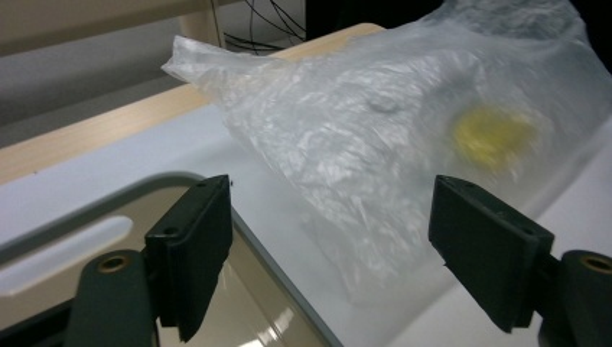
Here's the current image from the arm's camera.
Depth to the tray near (64, 239), please. Answer in a sentence. The camera is separated from the tray near (64, 239) by 7 in.
Tell me the distance from the viewpoint to the spot at (19, 62). Answer in a sentence. From the viewpoint of this photo, the spot at (19, 62) is 72 in away.
From this vantage point, how far off is the spot at (198, 317)? Answer in a sentence. From where the picture was taken, the spot at (198, 317) is about 3 in away.
How far from the camera would you say the spot at (313, 49) is? Answer in a sentence. The range from the camera to the spot at (313, 49) is 22 in.
